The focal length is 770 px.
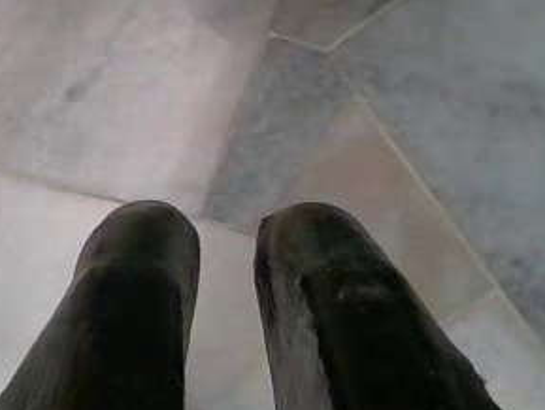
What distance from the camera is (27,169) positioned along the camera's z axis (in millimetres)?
637

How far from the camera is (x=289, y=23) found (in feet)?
2.224

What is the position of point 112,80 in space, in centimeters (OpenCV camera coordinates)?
(-14.2, -10.9, 65.3)

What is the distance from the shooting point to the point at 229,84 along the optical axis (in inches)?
26.29

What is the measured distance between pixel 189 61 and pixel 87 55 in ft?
0.296

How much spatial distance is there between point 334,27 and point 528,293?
0.950 ft

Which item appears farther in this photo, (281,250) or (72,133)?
(72,133)

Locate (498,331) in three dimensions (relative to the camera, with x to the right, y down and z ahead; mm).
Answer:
(194, 110, 696)

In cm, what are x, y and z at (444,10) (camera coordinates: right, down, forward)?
(15.0, -17.4, 69.9)

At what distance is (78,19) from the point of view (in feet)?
2.133

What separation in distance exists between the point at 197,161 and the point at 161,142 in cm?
3.6

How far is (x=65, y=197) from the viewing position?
64.1cm

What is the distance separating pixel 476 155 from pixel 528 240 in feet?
0.287

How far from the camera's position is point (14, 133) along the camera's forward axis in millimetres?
637

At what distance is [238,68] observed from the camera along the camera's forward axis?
67.0 cm

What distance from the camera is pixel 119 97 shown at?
0.653 meters

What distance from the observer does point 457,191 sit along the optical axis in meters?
0.694

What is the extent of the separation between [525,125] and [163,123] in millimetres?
322

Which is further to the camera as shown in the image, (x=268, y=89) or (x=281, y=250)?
(x=268, y=89)
